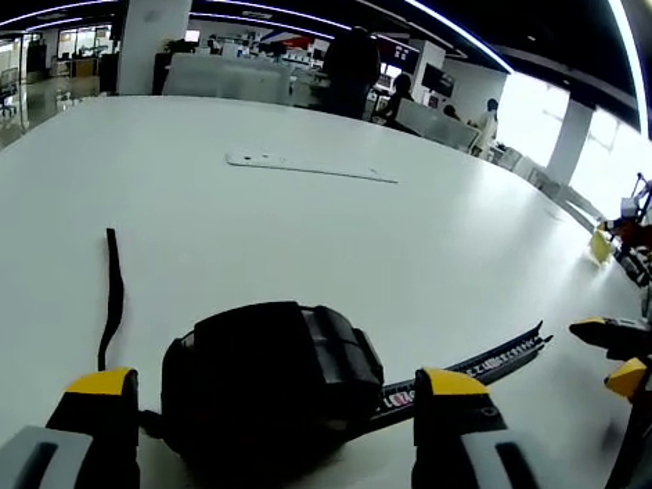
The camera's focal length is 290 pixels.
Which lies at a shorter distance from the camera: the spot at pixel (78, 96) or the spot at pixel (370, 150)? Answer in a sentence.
The spot at pixel (370, 150) is closer to the camera.

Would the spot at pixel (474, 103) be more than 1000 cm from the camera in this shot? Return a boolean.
False

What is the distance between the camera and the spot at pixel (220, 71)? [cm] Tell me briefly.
About 84 cm.

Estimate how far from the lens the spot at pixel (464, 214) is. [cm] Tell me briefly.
Maybe 50 cm.

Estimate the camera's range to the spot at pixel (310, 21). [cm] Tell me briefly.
484 cm or so.

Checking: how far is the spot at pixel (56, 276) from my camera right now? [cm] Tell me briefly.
About 15 cm.

